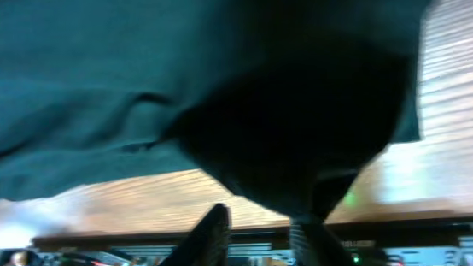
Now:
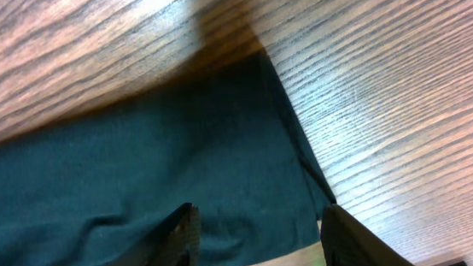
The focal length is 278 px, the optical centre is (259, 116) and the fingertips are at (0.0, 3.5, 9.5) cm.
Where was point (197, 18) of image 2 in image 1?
out of view
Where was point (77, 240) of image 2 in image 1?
[120, 114]
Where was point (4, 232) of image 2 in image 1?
[48, 89]
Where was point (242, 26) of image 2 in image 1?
out of view
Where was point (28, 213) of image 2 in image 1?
[72, 71]
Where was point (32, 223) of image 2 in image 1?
[76, 85]
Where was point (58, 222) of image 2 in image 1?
[104, 88]
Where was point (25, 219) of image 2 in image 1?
[69, 78]
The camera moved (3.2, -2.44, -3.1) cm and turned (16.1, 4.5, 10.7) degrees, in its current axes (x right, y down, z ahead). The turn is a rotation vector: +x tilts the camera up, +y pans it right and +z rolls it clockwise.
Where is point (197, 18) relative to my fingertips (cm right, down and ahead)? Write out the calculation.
Same point in image 1: out of view, so can't triangulate
Estimated depth ≈ 12.6 cm
Right of the camera = (x − centre x) × depth / focal length = (197 − 259) × 12.6 / 278 = -2.8 cm
Down from the camera = (y − centre y) × depth / focal length = (18 − 116) × 12.6 / 278 = -4.4 cm
From the fingertips = (right, down, depth) − fingertips = (-2.8, -4.4, 12.6) − (0.0, 3.5, 9.5) = (-2.8, -7.9, 3.1) cm
Between the fingers? no
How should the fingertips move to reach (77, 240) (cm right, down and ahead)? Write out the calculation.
Same point in image 1: (120, 114)
Lens distortion: small, but there's too little parallax to triangulate reliably
Estimated depth ≈ 19.4 cm
Right of the camera ≈ -12.9 cm
Down from the camera ≈ 8.8 cm
From the fingertips = (right, down, depth) − fingertips = (-12.9, 8.8, 19.4) − (0.0, 3.5, 9.5) = (-12.9, 5.3, 9.9) cm
Between the fingers? no
